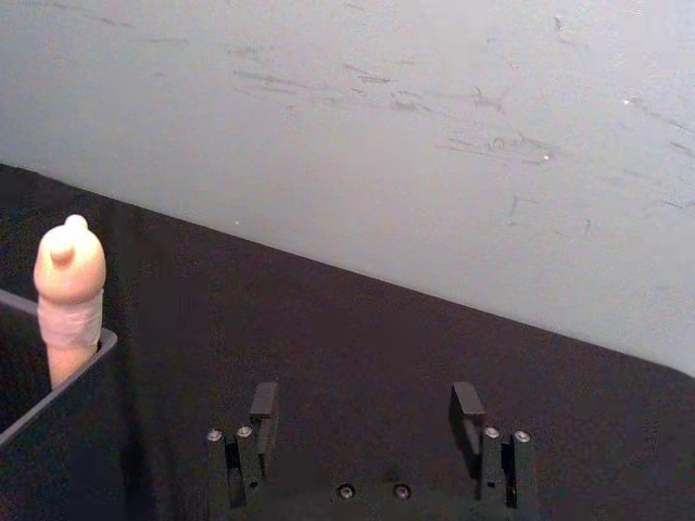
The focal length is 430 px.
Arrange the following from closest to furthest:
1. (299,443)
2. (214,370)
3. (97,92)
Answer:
(299,443)
(214,370)
(97,92)

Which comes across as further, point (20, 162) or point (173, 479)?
point (20, 162)

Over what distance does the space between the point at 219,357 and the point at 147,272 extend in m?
0.117

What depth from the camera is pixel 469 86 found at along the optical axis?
325mm

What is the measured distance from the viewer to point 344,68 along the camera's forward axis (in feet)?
1.123

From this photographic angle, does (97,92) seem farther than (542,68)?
Yes

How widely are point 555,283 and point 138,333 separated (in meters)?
0.347

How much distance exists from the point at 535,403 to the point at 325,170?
0.843 feet

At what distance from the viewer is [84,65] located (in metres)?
0.401

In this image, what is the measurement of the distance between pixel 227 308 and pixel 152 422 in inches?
4.32

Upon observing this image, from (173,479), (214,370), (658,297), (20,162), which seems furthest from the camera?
(20,162)

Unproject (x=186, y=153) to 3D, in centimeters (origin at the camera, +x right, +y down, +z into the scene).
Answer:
(-15.5, -10.5, 41.7)

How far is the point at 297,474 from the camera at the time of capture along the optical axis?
0.786 ft

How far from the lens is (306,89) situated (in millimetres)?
358

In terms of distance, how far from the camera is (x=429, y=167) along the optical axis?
14.27 inches

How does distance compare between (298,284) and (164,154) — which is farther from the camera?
(164,154)

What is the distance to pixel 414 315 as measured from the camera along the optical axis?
0.376m

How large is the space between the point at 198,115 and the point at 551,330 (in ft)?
1.278

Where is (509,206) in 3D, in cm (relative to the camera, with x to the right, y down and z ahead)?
(13.9, -4.6, 36.1)

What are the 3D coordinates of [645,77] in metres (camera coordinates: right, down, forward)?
(0.209, -0.128, 0.295)

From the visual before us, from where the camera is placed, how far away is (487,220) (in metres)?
0.372

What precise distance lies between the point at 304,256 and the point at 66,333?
12.48 inches

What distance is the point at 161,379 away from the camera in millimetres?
275
